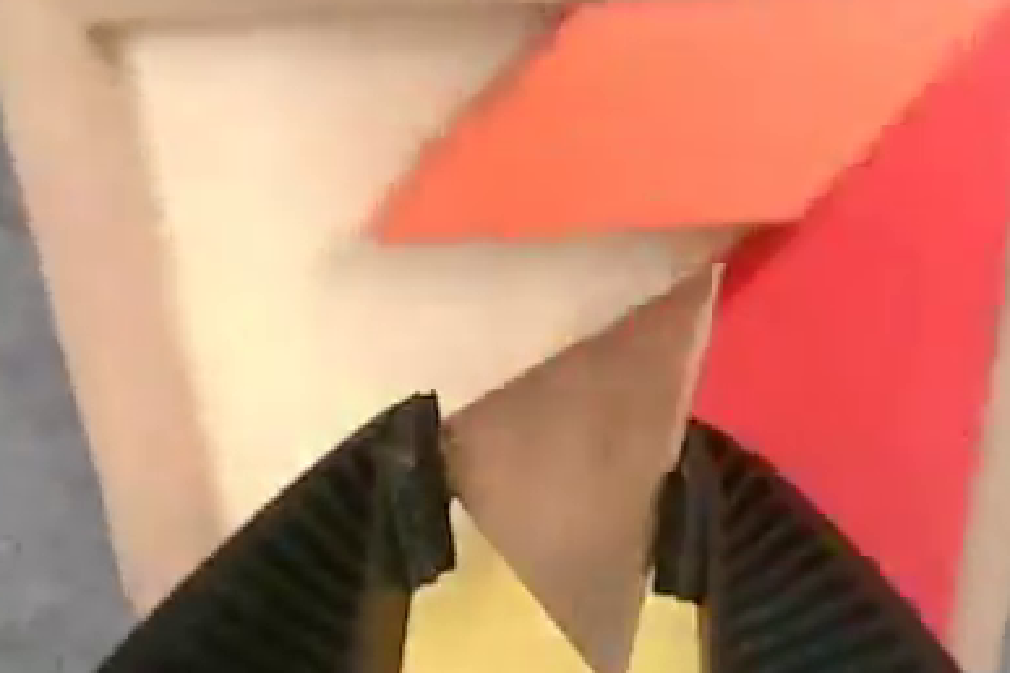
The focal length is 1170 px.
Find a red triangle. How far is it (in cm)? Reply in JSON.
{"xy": [857, 316], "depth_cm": 14.3}
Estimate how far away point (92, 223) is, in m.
0.128
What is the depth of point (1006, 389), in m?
0.153
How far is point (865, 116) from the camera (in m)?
0.133
